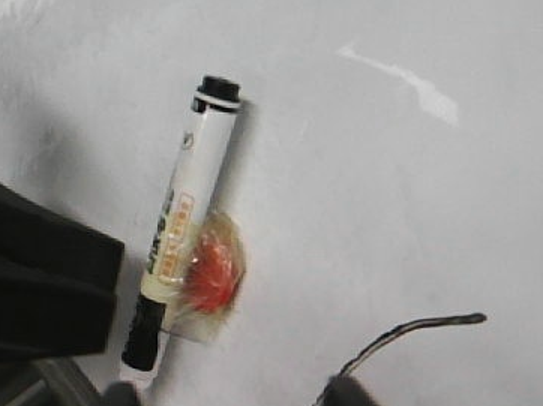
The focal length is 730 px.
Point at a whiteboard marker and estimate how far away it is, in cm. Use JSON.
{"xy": [216, 105], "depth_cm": 23.9}
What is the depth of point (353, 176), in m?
0.23
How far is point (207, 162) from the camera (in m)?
0.25
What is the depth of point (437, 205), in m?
0.21
